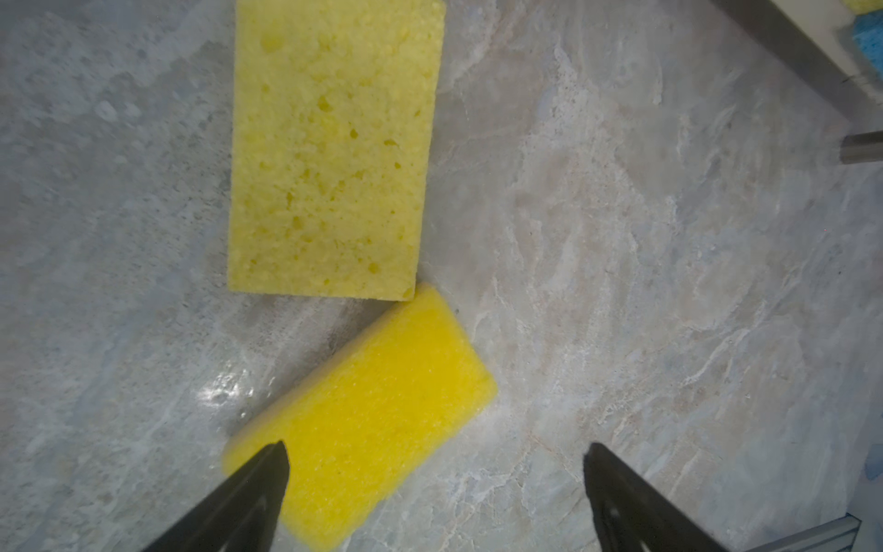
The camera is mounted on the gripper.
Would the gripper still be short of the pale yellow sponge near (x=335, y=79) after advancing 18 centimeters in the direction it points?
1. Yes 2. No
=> 2
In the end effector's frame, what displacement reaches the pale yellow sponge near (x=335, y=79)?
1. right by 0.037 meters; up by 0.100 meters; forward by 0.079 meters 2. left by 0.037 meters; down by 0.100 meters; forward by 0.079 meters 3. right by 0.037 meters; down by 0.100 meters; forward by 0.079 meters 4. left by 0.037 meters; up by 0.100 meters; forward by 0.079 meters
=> 4
